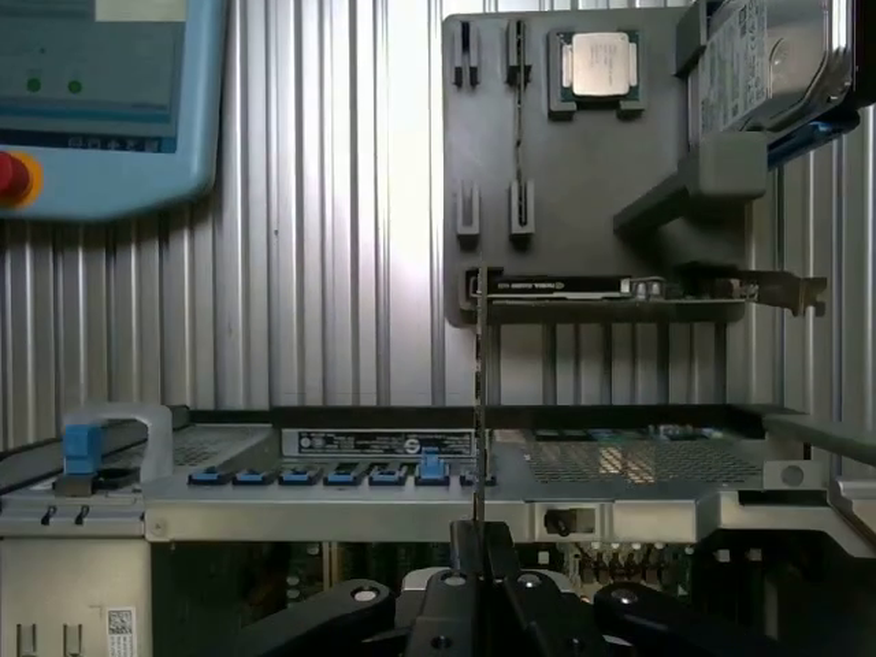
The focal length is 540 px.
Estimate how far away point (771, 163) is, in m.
0.29
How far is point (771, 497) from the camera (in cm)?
22.6
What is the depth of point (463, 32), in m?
0.35
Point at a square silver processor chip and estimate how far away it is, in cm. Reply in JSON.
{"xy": [600, 60], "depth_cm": 35.8}
